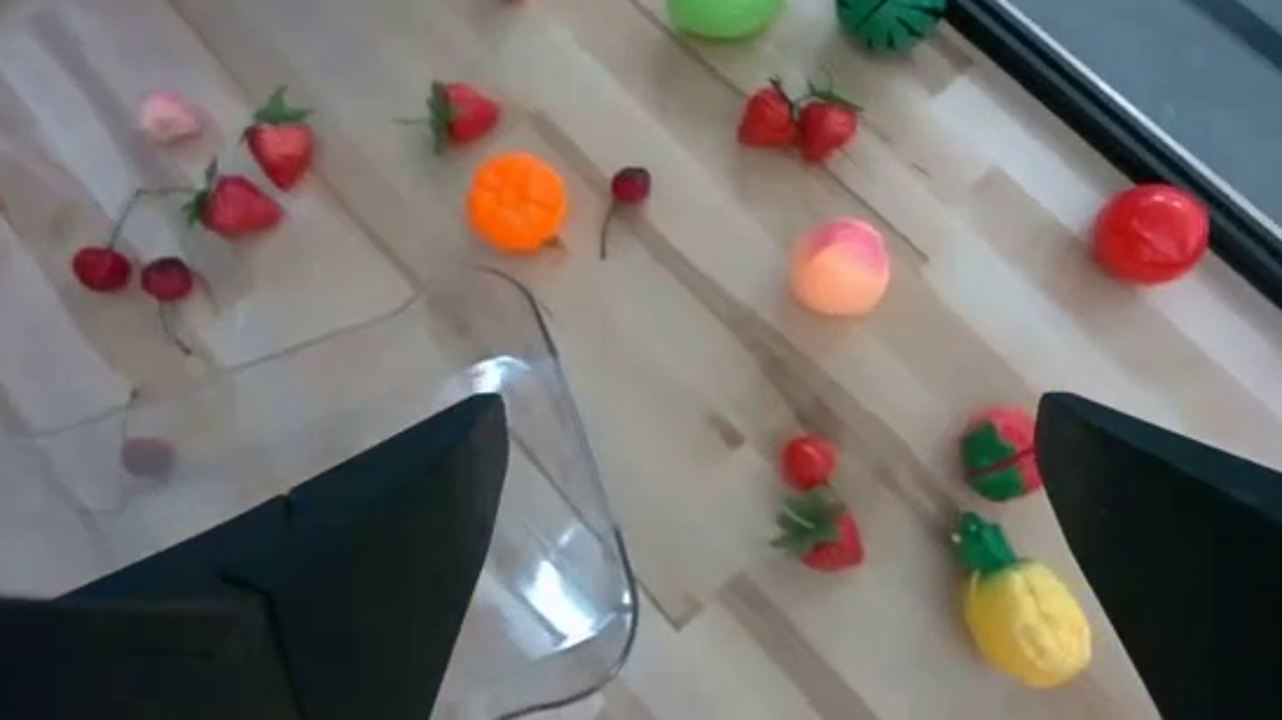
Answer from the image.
Estimate depth: the round red toy fruit at (1154,218). Answer in millimetres.
Answer:
401 mm
Let's figure out how wide the yellow toy pineapple is. Answer in millimetres.
Answer:
44 mm
what is distance of the yellow toy pineapple to the camera
Answer in millimetres.
Answer:
333 mm
